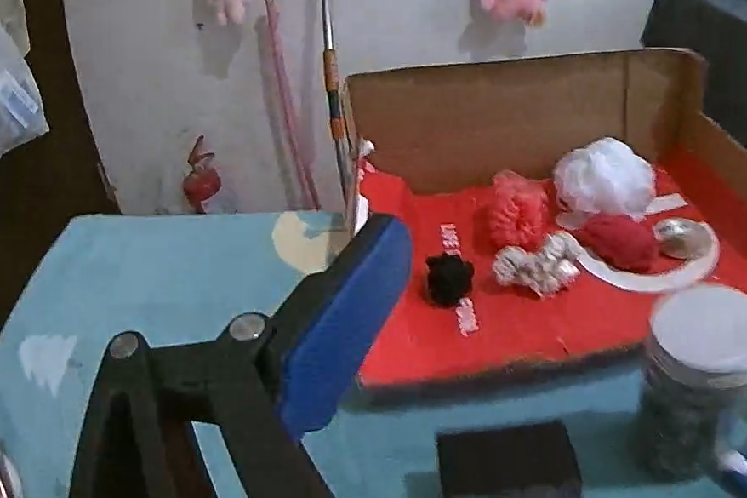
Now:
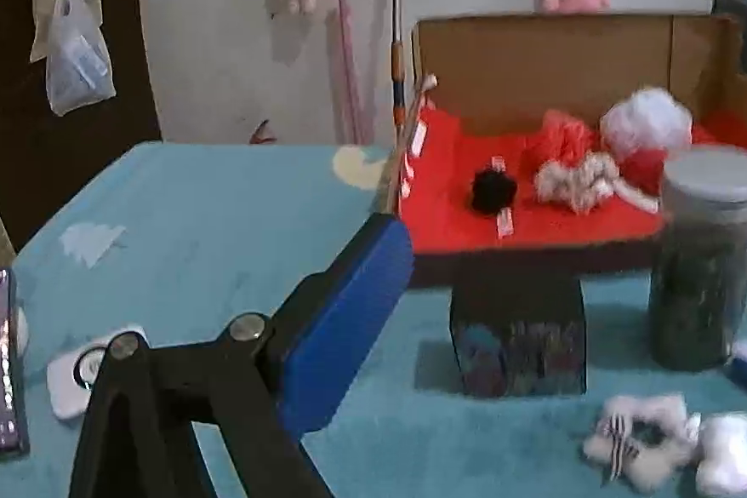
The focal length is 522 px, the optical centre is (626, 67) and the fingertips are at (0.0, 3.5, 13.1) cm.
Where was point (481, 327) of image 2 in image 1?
out of view
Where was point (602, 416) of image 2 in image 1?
out of view
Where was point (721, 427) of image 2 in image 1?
out of view
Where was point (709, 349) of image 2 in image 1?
[700, 466]
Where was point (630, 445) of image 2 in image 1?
out of view
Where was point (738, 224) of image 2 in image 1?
[725, 389]
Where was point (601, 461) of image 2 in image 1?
out of view
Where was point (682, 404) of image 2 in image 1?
out of view
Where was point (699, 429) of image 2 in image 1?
out of view
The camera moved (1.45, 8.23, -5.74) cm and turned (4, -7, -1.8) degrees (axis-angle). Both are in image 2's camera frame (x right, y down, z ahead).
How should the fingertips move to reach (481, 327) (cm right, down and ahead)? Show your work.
Match in image 1: out of view, so can't triangulate
Estimated depth ≈ 22.2 cm
Right of the camera ≈ -6.9 cm
Down from the camera ≈ 12.4 cm
From the fingertips = (right, down, depth) − fingertips = (-6.9, 12.4, 22.2) − (0.0, 3.5, 13.1) = (-6.9, 8.9, 9.1) cm
Would closing now pinch that exact spot? no
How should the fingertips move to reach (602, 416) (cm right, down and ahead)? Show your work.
Match in image 1: out of view, so can't triangulate
Estimated depth ≈ 22.5 cm
Right of the camera ≈ -1.2 cm
Down from the camera ≈ 17.9 cm
From the fingertips = (right, down, depth) − fingertips = (-1.2, 17.9, 22.5) − (0.0, 3.5, 13.1) = (-1.2, 14.4, 9.4) cm
Would closing now pinch that exact spot? no
